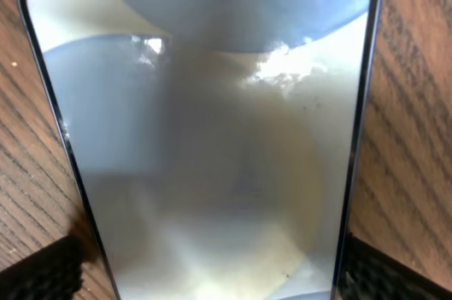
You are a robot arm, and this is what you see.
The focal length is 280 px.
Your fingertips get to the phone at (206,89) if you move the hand 0.2 centimetres right, 5.5 centimetres up and 0.2 centimetres forward.
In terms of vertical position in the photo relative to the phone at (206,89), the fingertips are further down.
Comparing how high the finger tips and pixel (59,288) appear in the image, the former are higher.
